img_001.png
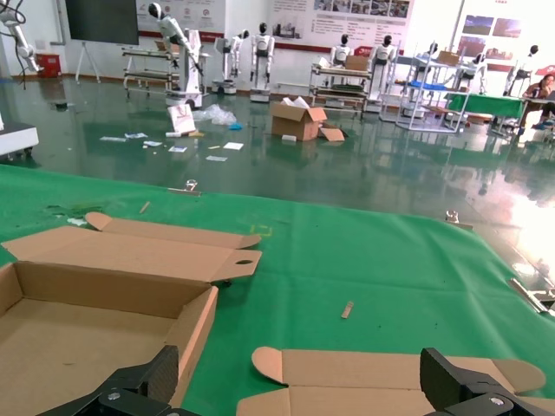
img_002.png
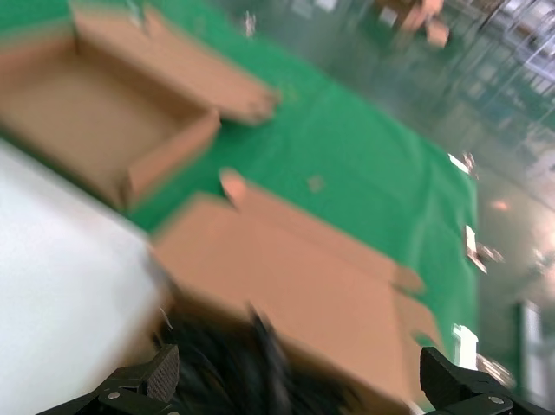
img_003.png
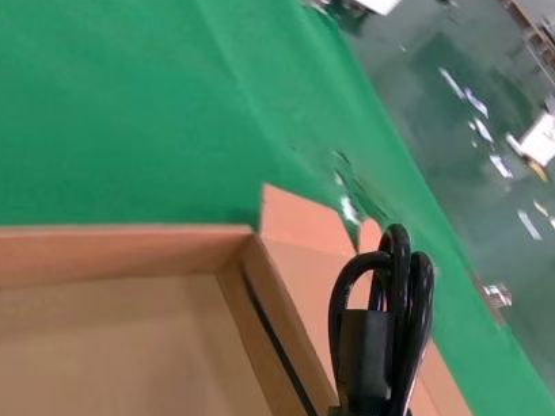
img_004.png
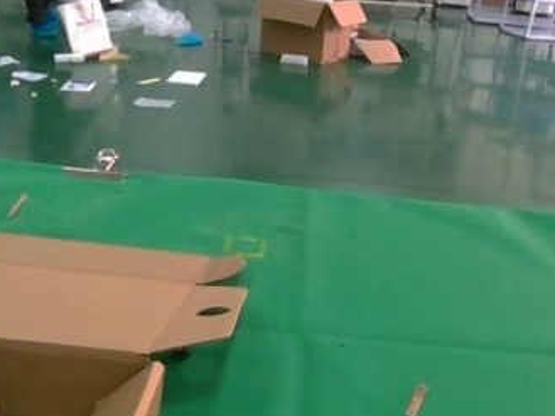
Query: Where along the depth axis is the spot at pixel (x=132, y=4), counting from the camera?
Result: 4.77 m.
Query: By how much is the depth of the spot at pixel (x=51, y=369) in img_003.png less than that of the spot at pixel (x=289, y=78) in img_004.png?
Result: 3.35 m.
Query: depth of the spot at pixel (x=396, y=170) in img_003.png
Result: 0.67 m.
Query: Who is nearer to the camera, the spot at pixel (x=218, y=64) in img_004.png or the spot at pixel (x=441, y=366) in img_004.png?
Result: The spot at pixel (x=441, y=366) in img_004.png.
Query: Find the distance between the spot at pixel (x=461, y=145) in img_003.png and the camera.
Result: 2.90 m.
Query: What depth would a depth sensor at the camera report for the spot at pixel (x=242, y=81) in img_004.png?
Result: 3.52 m.
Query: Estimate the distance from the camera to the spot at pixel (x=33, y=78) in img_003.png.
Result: 0.40 m.
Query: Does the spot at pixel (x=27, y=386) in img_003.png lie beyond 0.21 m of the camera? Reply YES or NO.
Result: YES.
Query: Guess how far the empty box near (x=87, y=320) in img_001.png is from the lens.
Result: 0.43 m.
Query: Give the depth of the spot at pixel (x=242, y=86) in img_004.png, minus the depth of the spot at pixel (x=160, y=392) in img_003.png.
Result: 3.12 m.
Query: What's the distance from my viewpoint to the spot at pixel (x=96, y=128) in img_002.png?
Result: 0.45 m.
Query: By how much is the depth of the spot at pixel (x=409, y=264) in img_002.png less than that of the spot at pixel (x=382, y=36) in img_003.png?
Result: 2.56 m.
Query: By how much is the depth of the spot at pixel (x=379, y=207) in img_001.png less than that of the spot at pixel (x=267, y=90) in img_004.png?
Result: 0.84 m.
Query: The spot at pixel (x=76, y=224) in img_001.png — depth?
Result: 0.65 m.
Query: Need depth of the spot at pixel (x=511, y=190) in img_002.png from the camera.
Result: 2.28 m.
